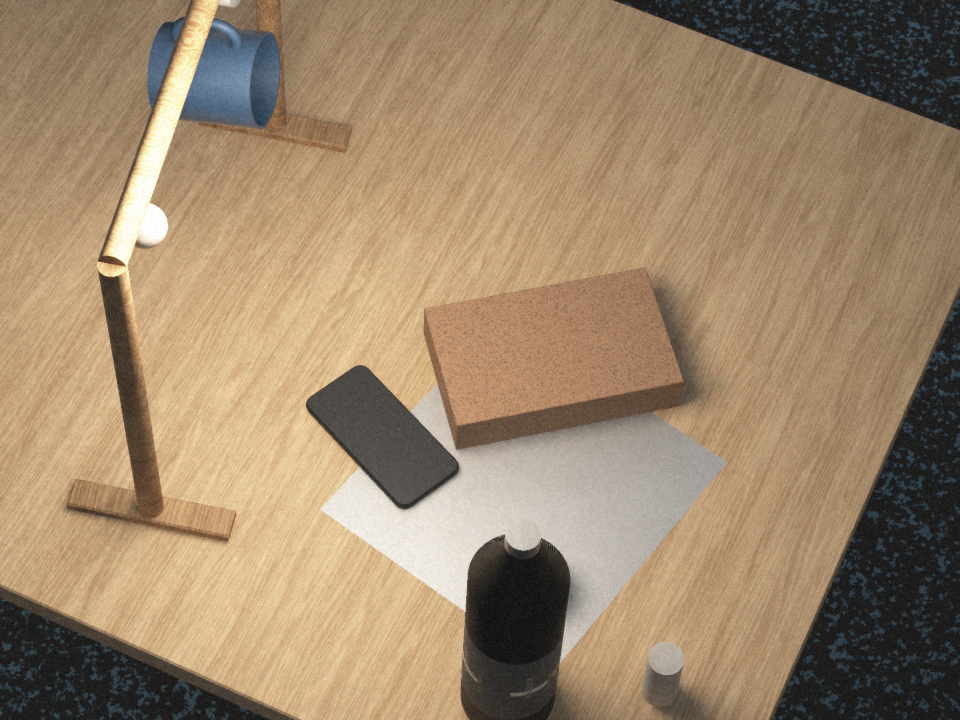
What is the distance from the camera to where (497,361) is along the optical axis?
8.148 ft

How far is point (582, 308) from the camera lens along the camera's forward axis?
252.0cm

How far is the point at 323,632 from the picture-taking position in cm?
237.3

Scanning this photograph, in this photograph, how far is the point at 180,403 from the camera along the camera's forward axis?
250.2 centimetres

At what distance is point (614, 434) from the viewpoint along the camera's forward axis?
98.36 inches

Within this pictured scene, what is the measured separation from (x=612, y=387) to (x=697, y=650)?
275 millimetres

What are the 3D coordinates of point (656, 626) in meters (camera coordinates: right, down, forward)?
(0.167, 0.252, 2.387)

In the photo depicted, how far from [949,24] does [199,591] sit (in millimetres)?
1754

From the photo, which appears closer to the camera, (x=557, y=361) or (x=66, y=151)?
(x=557, y=361)

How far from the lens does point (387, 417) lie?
2.49 metres

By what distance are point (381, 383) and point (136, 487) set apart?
0.28 meters

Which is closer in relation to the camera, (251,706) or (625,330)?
(251,706)

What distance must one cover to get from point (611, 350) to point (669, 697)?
36.4cm

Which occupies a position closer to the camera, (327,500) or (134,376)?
(134,376)

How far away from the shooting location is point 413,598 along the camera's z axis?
7.856 feet

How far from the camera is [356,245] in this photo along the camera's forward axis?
2.61 m

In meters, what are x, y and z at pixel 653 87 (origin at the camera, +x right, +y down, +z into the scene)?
(0.188, -0.295, 2.734)
